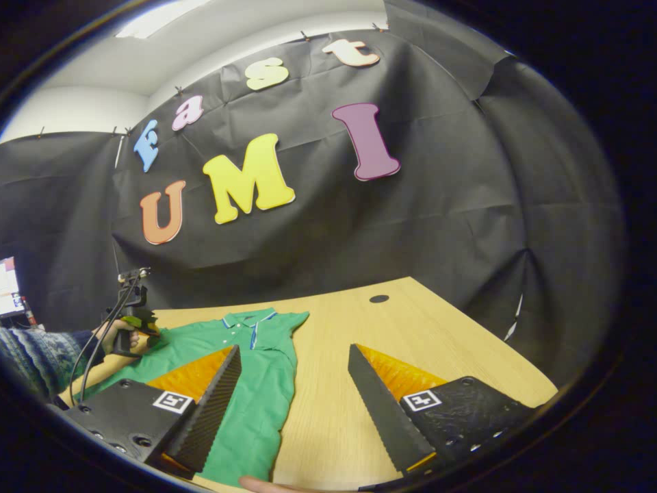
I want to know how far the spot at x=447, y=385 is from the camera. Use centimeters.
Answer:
About 7.1 centimeters.
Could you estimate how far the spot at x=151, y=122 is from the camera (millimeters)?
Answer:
About 791 millimeters.
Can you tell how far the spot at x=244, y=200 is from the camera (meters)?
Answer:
About 0.734 meters.
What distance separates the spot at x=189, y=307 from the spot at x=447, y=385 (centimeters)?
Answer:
About 103.4 centimeters.
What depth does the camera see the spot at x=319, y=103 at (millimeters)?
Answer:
About 642 millimeters.
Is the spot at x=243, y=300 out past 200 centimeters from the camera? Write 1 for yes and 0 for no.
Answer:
0
